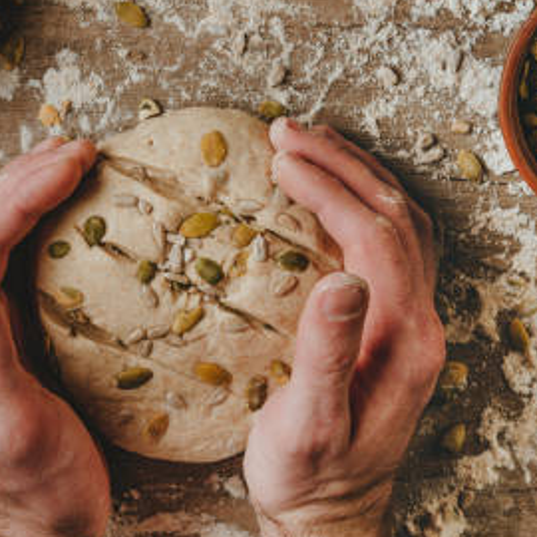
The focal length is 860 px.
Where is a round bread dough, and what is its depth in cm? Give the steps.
Position in the image: (179, 319)
Edge pixels: (152, 454), (207, 108)
Size in the image = √((207 - 152)² + (454 - 108)²) = 350 px
Actual size ≈ 15.8 cm
Depth = focal length × actual size / size in the image = 860 × 15.8 / 350 = 38.8 cm
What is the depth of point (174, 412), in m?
0.402
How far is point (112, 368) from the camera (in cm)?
39.4
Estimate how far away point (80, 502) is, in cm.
39.8
